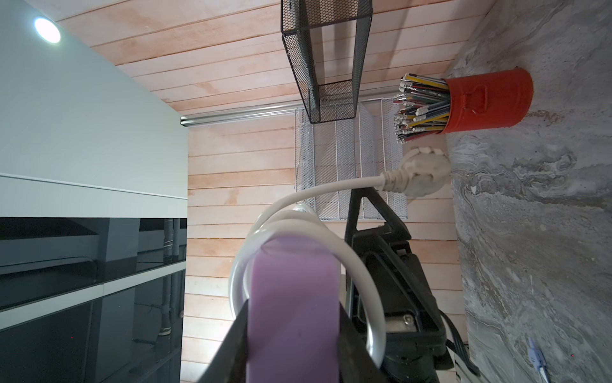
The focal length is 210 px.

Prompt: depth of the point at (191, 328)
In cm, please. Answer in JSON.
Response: {"result_cm": 82.2}

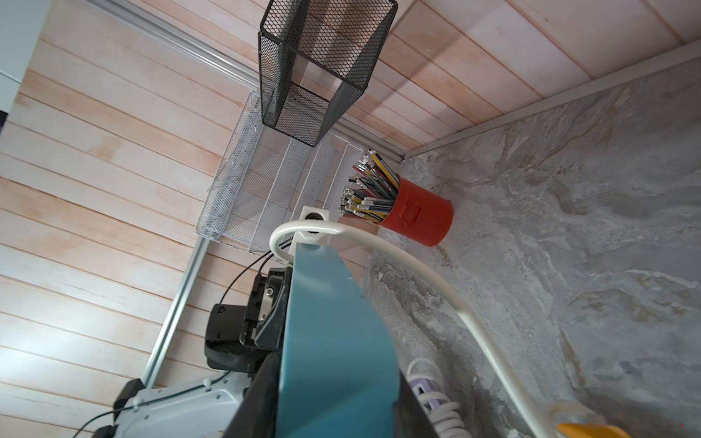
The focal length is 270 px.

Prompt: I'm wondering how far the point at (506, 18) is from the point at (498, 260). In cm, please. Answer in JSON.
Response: {"result_cm": 29.0}

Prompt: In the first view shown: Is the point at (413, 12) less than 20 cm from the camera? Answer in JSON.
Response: {"result": false}

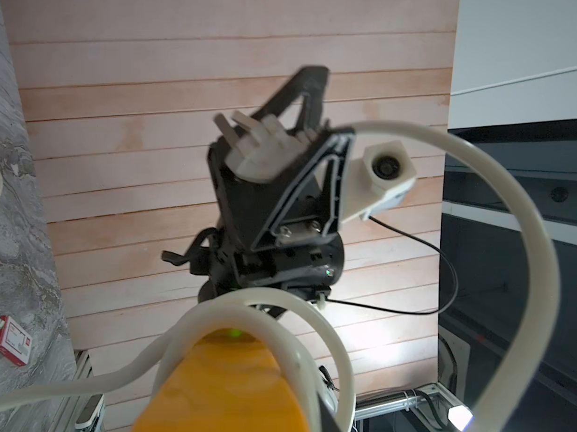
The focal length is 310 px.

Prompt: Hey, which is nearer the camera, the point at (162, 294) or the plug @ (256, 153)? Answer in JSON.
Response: {"result": "plug @ (256, 153)"}

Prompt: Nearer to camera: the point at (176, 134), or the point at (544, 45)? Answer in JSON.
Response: {"result": "point at (176, 134)"}

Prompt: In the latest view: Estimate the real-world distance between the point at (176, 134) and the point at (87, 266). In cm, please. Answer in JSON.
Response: {"result_cm": 31.9}

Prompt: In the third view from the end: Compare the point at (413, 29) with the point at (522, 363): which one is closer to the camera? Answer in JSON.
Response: {"result": "point at (522, 363)"}

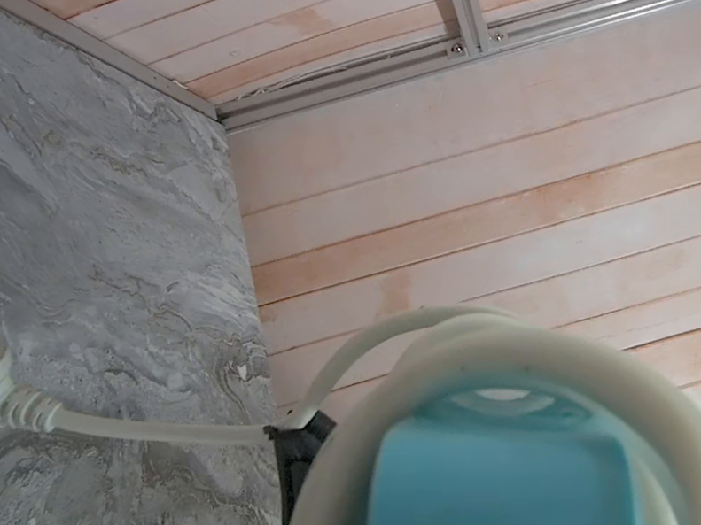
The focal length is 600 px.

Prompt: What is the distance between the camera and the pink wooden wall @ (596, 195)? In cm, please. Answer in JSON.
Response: {"result_cm": 76.7}

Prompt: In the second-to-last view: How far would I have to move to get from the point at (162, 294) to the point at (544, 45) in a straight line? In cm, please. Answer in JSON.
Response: {"result_cm": 189.9}

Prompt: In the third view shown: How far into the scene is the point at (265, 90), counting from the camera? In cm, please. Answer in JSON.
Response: {"result_cm": 67.1}

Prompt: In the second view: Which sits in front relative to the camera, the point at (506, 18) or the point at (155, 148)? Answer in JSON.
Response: {"result": "point at (506, 18)"}

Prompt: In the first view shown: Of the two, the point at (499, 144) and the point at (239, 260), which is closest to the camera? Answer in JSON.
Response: {"result": "point at (239, 260)"}

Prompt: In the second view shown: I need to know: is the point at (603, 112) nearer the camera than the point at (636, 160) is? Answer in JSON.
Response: {"result": false}

